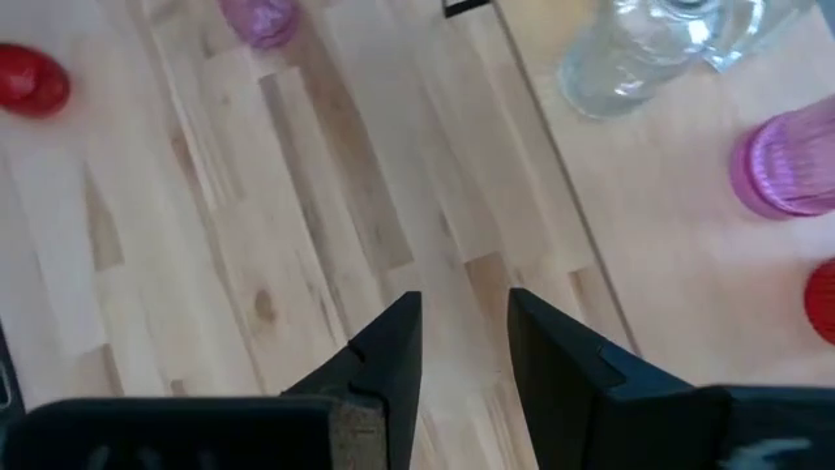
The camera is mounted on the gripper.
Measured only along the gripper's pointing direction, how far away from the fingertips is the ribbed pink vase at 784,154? 14.1 cm.
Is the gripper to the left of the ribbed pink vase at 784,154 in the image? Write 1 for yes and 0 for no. 1
